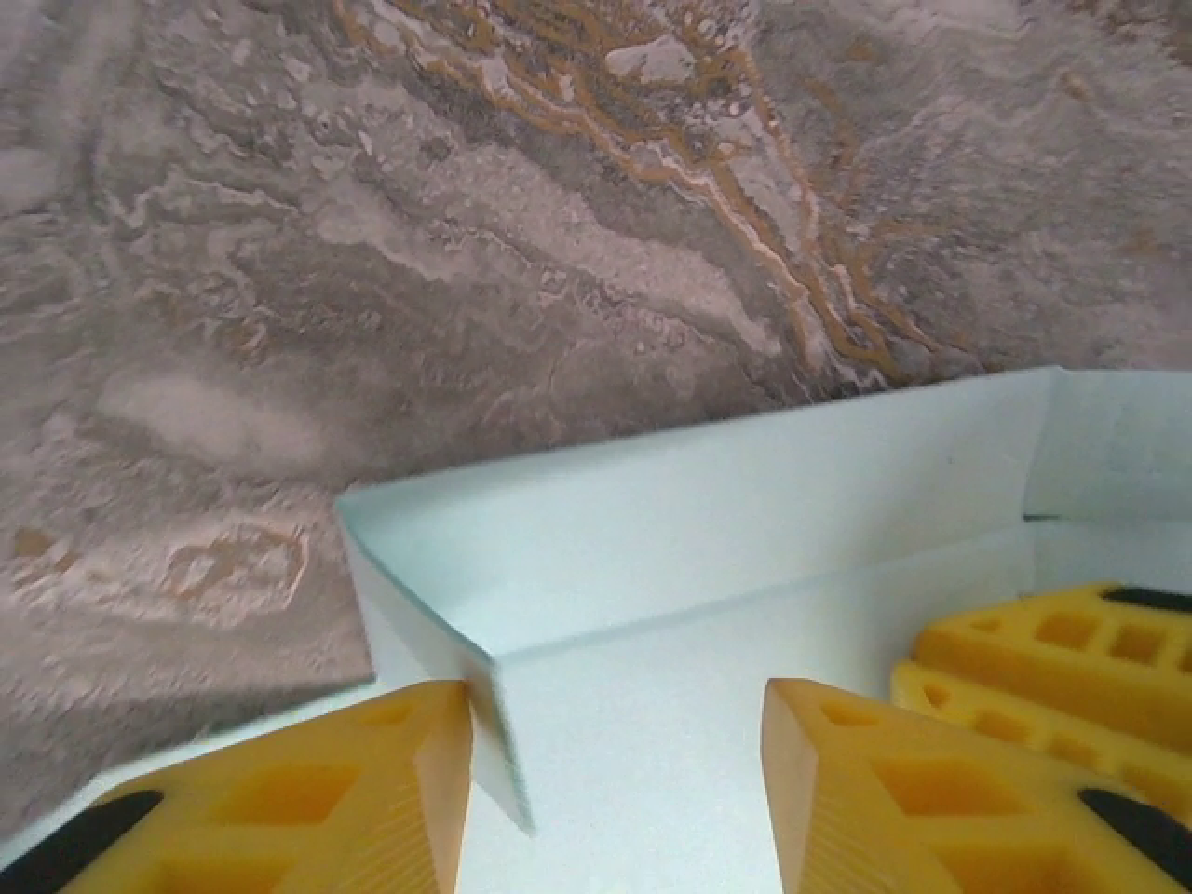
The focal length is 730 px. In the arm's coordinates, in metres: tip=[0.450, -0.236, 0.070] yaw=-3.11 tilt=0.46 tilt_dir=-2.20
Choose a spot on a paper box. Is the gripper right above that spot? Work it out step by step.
Paper box: at (619, 591)
Spot straight below the gripper: (544, 614)
Error right in the image ~ 0.015 m
Error up in the image ~ 0.003 m
Image right, in the arm's axes = (cos(yaw), sin(yaw)) = (cos(-3.11), sin(-3.11)) = (-1.000, -0.032)
Image up, in the arm's axes = (-sin(yaw), cos(yaw)) = (0.032, -1.000)
Move = error right * image right + error up * image up = 0.015 * (-1.000, -0.032) + 0.003 * (0.032, -1.000) = (-0.015, -0.003) m
New position = tip + move = (0.450, -0.236) + (-0.015, -0.003) = (0.435, -0.239) m
Distance to move = sqrt((-0.015)**2 + (-0.003)**2) = 0.015 m
Lined up (within 0.02 m)? 0.015 < 0.02, so yes
